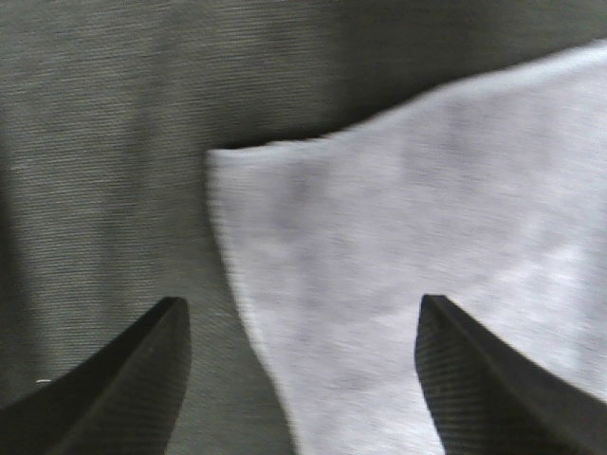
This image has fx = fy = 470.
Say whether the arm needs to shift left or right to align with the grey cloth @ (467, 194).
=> Right.
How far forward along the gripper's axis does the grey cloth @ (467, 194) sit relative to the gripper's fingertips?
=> 0.070 m.
